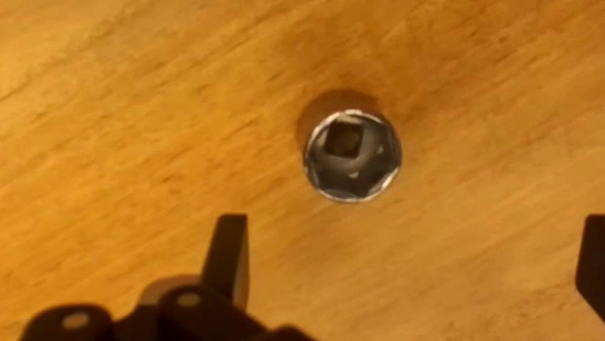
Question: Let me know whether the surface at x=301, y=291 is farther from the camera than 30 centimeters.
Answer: No

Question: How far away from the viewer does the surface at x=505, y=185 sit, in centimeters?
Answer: The camera is separated from the surface at x=505, y=185 by 19.8 centimeters.

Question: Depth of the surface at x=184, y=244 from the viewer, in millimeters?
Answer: The surface at x=184, y=244 sits 199 millimeters from the camera.

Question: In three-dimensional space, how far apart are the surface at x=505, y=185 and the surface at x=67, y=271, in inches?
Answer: distance from the surface at x=505, y=185 to the surface at x=67, y=271 is roughly 5.6 inches

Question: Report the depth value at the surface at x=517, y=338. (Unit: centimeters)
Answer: From the viewpoint of this photo, the surface at x=517, y=338 is 21.5 centimeters away.

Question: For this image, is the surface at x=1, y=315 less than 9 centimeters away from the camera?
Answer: No

